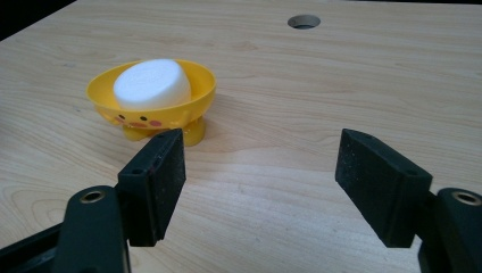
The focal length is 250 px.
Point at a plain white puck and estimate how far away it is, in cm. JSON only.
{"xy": [151, 83], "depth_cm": 21.0}
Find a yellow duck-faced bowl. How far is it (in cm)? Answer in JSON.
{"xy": [175, 117], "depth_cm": 20.4}
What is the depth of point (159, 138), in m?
0.091
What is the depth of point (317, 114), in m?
0.250
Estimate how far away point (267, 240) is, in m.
0.175
